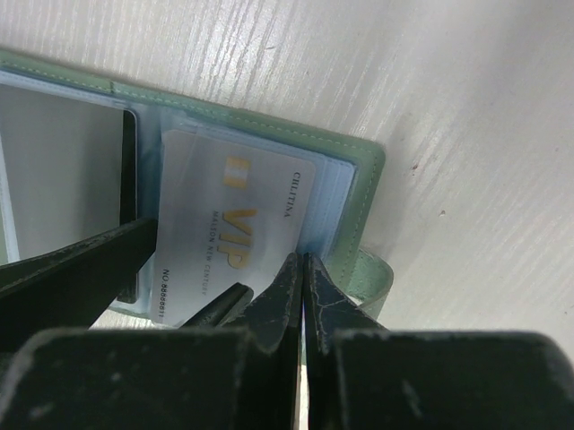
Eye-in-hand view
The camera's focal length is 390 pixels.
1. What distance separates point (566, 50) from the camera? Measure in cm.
11.6
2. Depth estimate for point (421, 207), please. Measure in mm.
143
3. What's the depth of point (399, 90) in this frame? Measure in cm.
13.0
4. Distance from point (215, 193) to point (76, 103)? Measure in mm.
60
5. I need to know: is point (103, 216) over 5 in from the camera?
Yes
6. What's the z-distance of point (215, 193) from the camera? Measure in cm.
14.3
